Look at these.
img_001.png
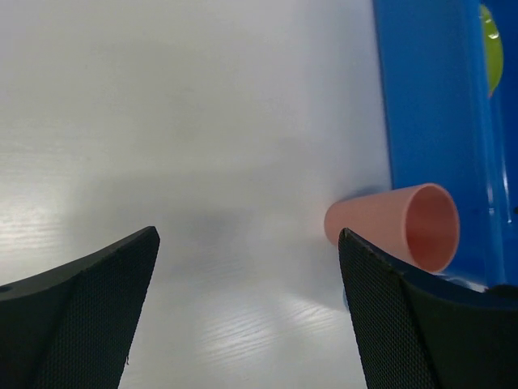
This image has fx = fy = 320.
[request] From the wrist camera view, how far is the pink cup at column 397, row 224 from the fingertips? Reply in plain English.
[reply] The gap from the gripper tips to the pink cup at column 397, row 224 is around 19.0 centimetres.
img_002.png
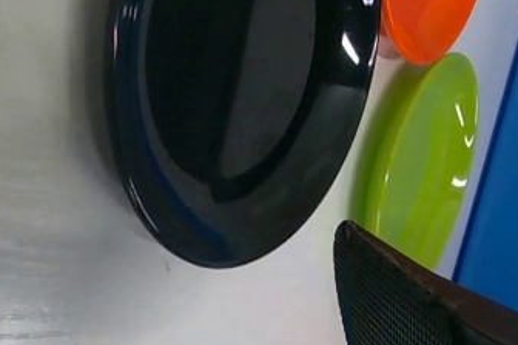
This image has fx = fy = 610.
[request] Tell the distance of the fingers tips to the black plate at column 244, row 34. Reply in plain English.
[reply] The gap from the gripper tips to the black plate at column 244, row 34 is around 8.5 centimetres.
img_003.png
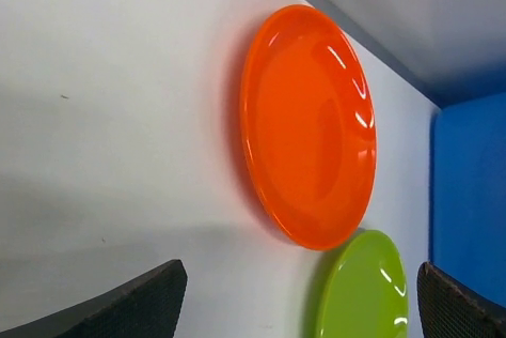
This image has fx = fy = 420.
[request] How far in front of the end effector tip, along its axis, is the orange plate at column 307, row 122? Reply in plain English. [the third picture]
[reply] The gripper's remaining advance to be level with the orange plate at column 307, row 122 is 14.3 centimetres.
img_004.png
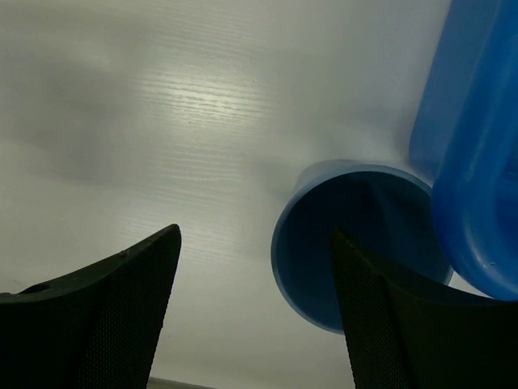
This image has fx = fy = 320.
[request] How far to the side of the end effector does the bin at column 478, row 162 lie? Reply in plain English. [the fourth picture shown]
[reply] The left/right gap between the gripper fingers and the bin at column 478, row 162 measures 8.6 centimetres right.
